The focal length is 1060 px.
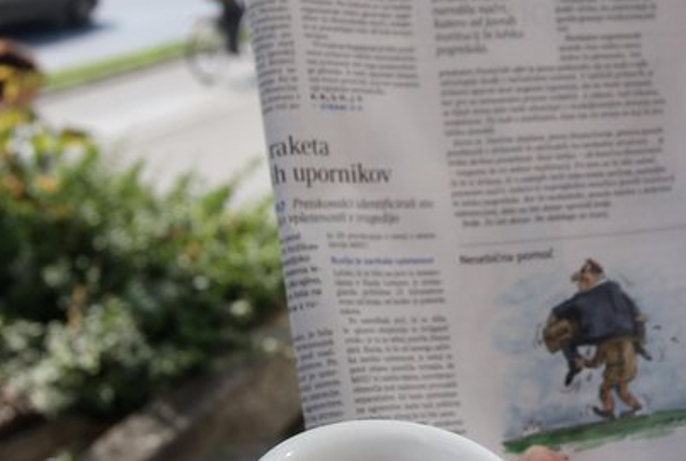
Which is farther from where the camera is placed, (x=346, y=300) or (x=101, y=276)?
(x=101, y=276)

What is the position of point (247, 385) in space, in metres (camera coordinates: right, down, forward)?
(-0.28, 0.46, 3.16)

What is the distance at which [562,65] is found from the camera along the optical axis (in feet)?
3.45

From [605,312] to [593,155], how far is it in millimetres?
155

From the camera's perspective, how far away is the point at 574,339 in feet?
3.34

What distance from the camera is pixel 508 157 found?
1.03 metres

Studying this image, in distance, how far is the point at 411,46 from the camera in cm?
102

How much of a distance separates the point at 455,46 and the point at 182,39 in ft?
43.9

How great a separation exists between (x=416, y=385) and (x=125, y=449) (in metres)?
2.02

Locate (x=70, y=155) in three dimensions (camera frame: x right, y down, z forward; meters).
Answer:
(-1.07, -0.30, 4.26)

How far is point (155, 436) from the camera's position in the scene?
2907 millimetres

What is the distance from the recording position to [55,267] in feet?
11.7

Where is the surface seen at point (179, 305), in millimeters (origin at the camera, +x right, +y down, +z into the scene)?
(-505, 233, 3331)

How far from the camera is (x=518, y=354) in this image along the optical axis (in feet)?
3.32

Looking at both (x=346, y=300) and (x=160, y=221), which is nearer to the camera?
(x=346, y=300)

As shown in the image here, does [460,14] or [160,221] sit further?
[160,221]

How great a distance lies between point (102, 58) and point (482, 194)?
12579mm

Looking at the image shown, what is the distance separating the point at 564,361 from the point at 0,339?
107 inches

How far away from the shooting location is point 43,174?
3.89 meters

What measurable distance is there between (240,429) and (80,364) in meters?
0.50

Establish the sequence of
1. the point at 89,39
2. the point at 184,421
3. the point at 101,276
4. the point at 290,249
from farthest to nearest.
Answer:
the point at 89,39, the point at 101,276, the point at 184,421, the point at 290,249

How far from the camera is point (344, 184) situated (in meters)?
0.98

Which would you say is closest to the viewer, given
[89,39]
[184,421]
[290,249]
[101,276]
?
[290,249]
